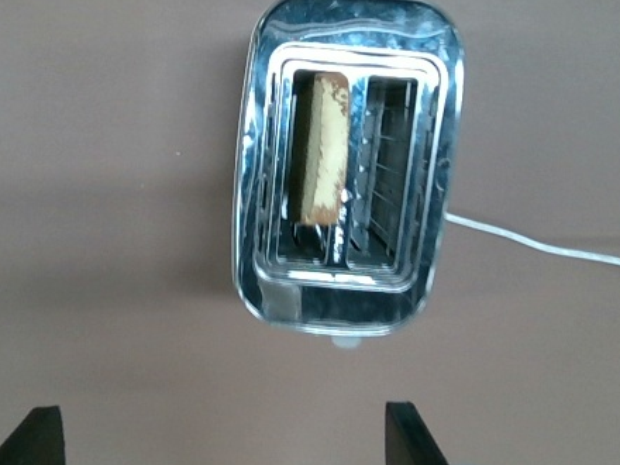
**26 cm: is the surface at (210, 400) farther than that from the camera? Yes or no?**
Yes.

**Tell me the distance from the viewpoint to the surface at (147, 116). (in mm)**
547

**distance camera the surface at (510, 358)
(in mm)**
633

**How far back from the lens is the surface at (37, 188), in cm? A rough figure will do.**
55

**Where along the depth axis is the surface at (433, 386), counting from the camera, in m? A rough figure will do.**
0.63

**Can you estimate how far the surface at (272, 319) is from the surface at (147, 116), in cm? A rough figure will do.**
27

